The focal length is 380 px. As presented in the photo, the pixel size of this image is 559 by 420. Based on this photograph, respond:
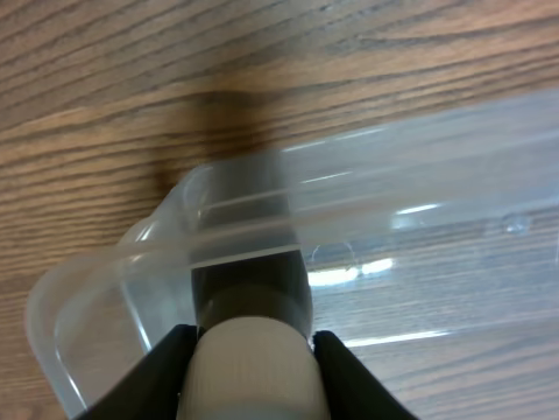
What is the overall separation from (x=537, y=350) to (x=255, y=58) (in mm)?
207

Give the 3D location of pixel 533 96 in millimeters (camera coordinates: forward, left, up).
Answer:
(157, -101, 45)

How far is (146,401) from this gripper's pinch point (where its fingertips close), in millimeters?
39

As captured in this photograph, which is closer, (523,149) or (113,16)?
(113,16)

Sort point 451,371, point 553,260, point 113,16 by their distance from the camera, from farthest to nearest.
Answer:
point 451,371 → point 553,260 → point 113,16

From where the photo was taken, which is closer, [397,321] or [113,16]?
[113,16]

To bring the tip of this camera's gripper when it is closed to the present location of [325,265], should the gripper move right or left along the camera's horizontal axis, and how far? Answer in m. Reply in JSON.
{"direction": "right", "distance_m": 0.030}

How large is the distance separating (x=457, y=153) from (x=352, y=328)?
101 mm

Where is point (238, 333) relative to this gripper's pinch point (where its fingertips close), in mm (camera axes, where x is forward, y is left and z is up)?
(-19, 1, 9)

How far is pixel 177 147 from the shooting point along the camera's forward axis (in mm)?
163

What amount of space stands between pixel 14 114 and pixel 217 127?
0.293ft

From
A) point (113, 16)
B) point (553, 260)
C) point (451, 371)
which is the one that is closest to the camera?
point (113, 16)

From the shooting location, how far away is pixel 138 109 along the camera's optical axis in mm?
156

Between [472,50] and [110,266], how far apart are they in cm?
18.6

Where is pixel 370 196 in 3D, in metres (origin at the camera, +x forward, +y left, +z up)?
(0.170, -0.040, 0.006)

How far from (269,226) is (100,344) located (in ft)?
0.403

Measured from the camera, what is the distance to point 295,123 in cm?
16.0

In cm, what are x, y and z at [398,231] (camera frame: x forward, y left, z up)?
(17.8, -5.5, -1.0)

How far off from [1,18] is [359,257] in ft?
0.601

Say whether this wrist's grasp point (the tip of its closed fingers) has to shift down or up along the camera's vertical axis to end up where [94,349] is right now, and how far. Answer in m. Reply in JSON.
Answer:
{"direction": "down", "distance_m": 0.046}

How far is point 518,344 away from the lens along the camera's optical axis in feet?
0.678

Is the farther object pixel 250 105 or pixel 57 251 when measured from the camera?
pixel 57 251

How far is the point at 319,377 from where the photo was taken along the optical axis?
78 mm

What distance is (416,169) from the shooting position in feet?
0.541

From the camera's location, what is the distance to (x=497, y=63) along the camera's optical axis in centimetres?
15.2

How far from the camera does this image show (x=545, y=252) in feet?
0.602

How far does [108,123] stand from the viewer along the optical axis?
158 mm
